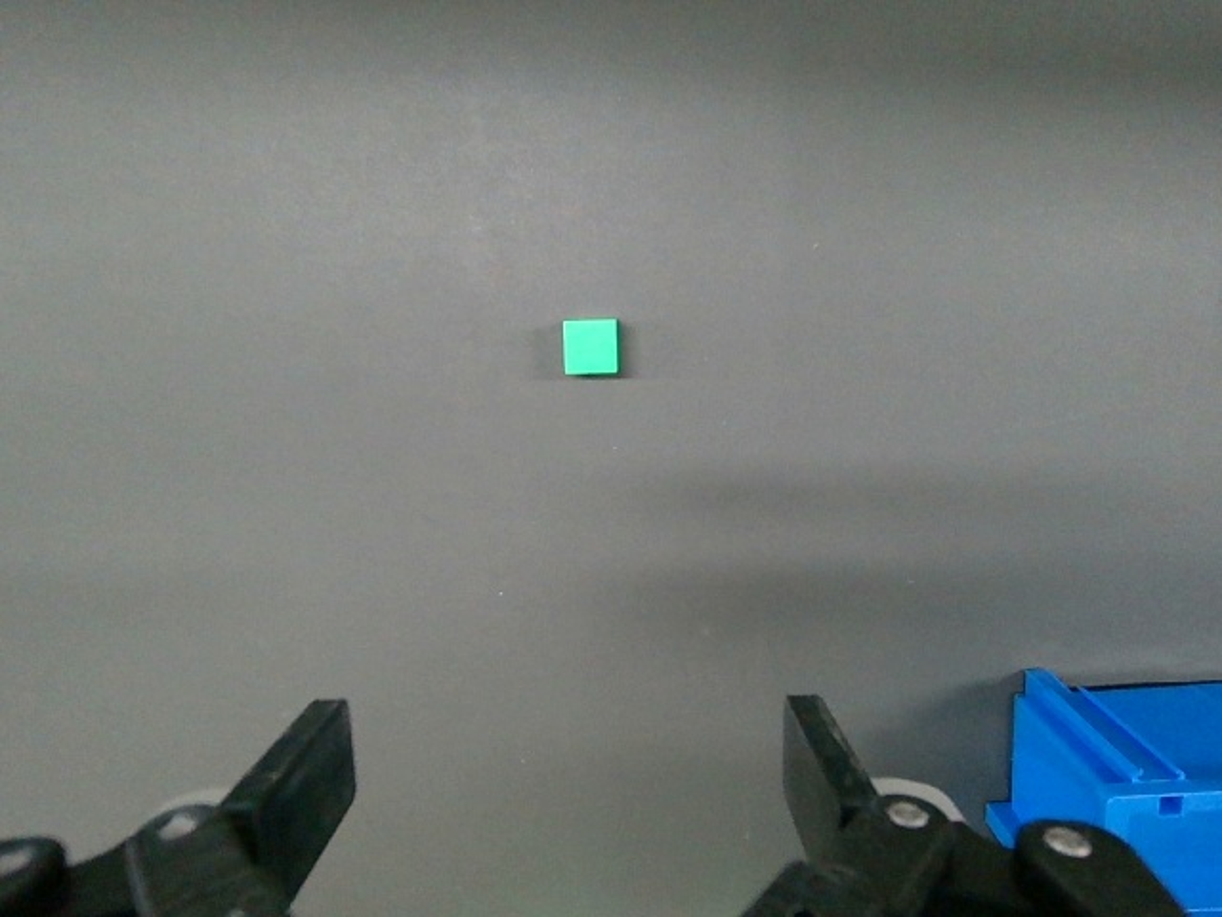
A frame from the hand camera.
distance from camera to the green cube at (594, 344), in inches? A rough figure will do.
19 inches
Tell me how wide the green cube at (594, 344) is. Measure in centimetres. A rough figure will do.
4 centimetres
